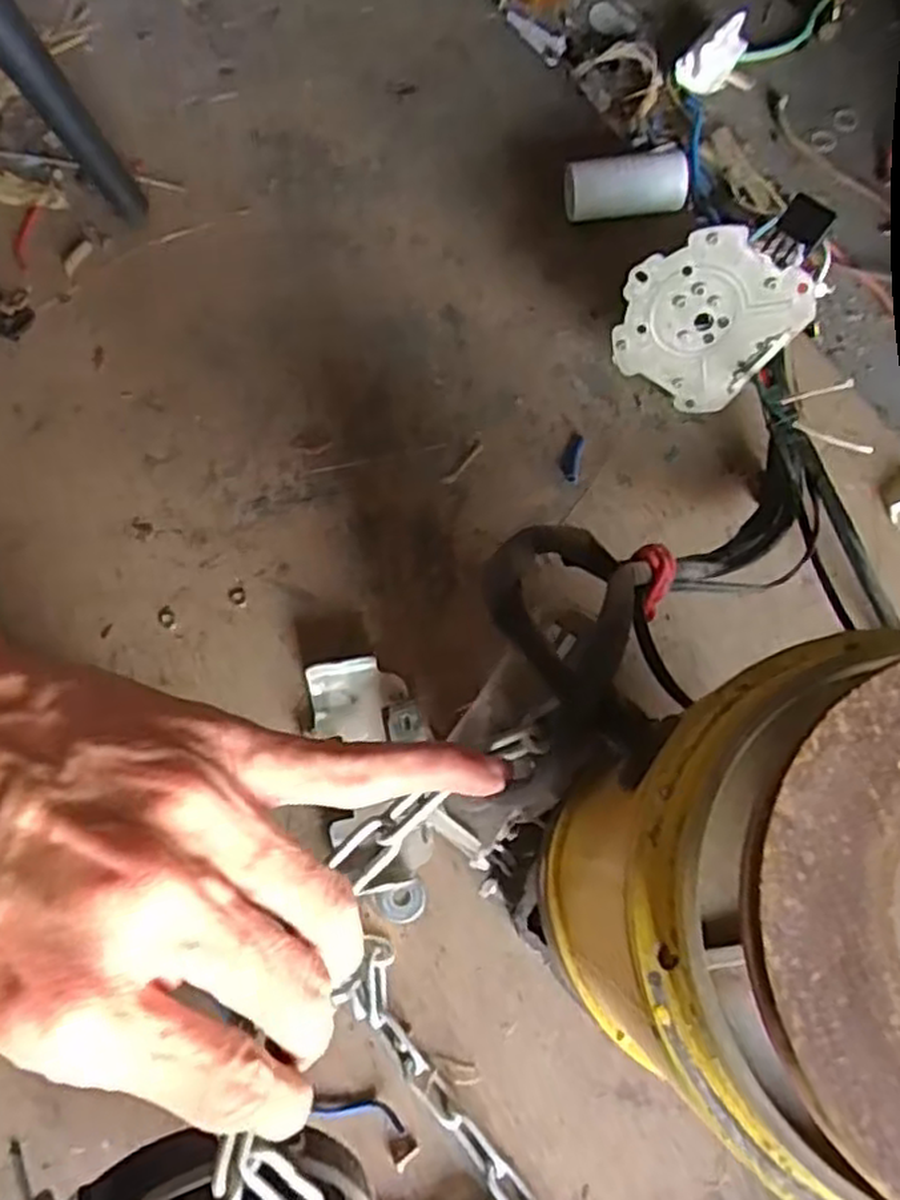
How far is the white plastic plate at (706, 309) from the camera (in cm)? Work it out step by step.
Opposite edges: (626, 376), (758, 247)
Real size ≈ 9.3 cm
Apparent size = √((758 - 626)² + (376 - 247)²) = 185 px
Focal length ≈ 810 px
Depth = focal length · real size / apparent size = 810 · 9.3 / 185 = 40.7 cm
